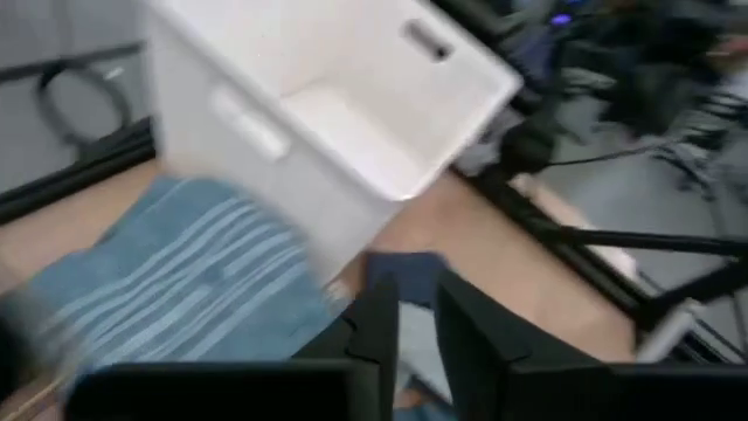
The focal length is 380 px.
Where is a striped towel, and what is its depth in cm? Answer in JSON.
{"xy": [193, 288], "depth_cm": 28.4}
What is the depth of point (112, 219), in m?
0.401
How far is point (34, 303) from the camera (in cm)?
27.1
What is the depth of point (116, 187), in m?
0.422
